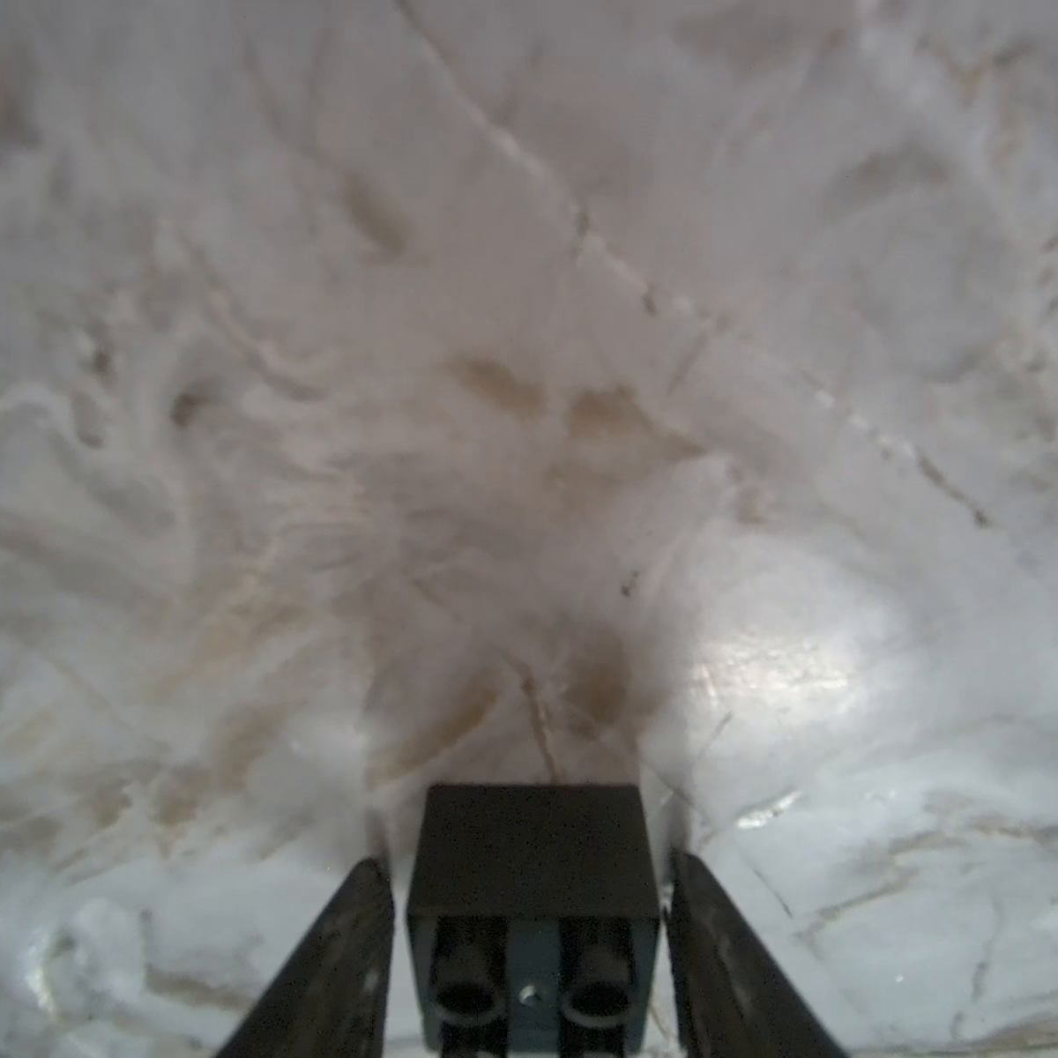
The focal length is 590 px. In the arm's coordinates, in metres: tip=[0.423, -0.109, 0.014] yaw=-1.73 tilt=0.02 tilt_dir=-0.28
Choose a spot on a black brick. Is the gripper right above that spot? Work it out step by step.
Black brick: at (535, 853)
Spot straight below the gripper: (532, 887)
Gap right in the picture ~ 0.000 m
Gap up in the picture ~ 0.018 m
Picture right, in the arm's axes = (cos(yaw), sin(yaw)) = (cos(-1.73), sin(-1.73)) = (-0.159, -0.987)
Picture up, in the arm's axes = (-sin(yaw), cos(yaw)) = (0.987, -0.159)
Move = gap right * picture right + gap up * picture up = 0.000 * (-0.159, -0.987) + 0.018 * (0.987, -0.159) = (0.018, -0.003) m
Goal = tip + move = (0.423, -0.109) + (0.018, -0.003) = (0.441, -0.112) m
Distance to move = sqrt(0.018**2 + (-0.003)**2) = 0.018 m
Lined up (within 0.02 m)? 0.018 < 0.02, so yes
